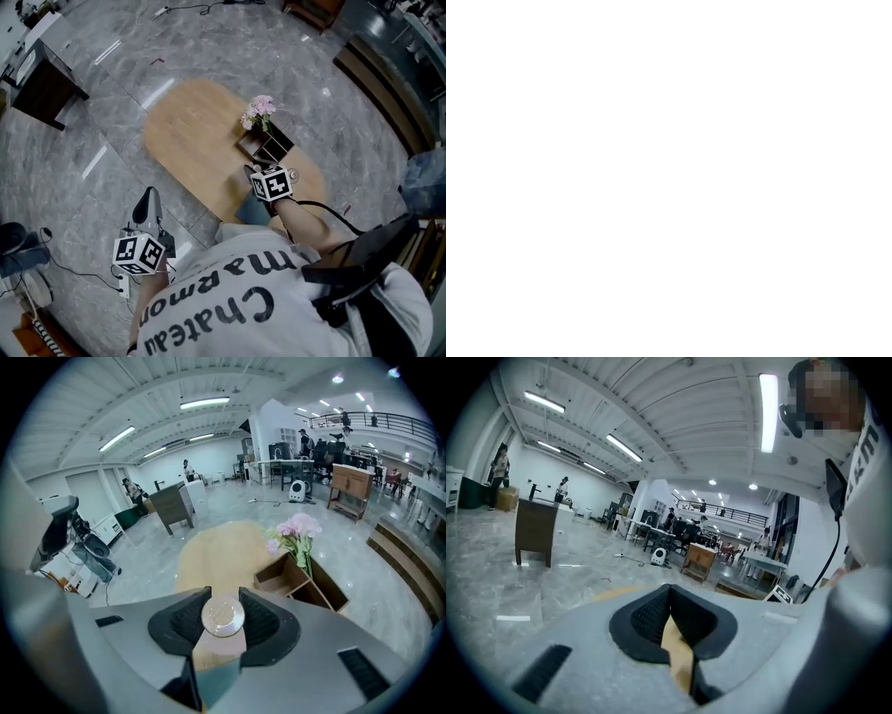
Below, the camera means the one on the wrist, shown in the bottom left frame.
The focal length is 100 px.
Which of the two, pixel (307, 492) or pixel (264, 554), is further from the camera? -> pixel (307, 492)
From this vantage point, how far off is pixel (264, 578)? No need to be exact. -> 12 in
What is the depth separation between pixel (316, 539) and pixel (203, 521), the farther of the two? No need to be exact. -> 38 in
